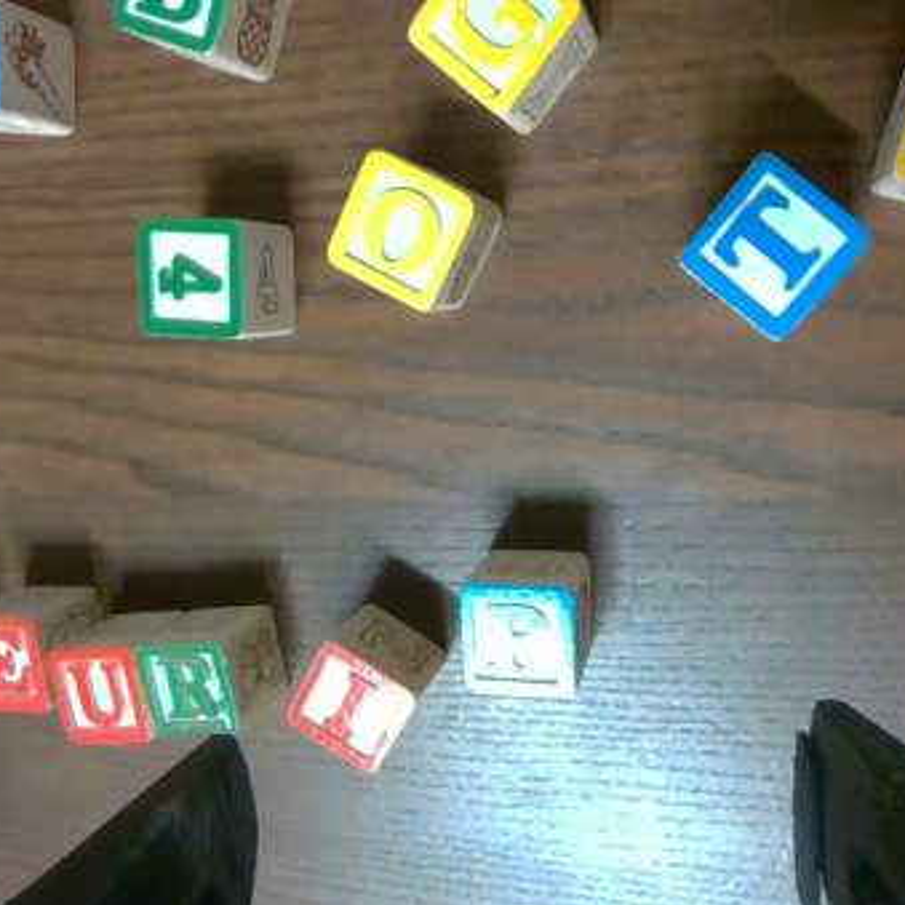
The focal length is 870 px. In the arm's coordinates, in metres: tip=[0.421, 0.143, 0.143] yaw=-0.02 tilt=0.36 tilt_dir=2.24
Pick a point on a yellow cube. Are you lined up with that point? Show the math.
Yellow cube: pixel (420, 228)
Going straight down, the gripper lands at: (633, 521)
Offset right in the image ≈ -0.050 m
Offset up in the image ≈ 0.075 m
Image right, in the arm's axes = (cos(yaw), sin(yaw)) = (cos(-0.02), sin(-0.02)) = (1.000, -0.020)
Image up, in the arm's axes = (-sin(yaw), cos(yaw)) = (0.020, 1.000)
Move = offset right × image right + offset up × image up = -0.050 × (1.000, -0.020) + 0.075 × (0.020, 1.000) = (-0.049, 0.076) m
Target = tip + move = (0.421, 0.143) + (-0.049, 0.076) = (0.372, 0.219) m
Length of the move = √((-0.049)² + 0.076²) = 0.090 m
Lined up (within 0.02 m)? 0.090 ≥ 0.02, so no
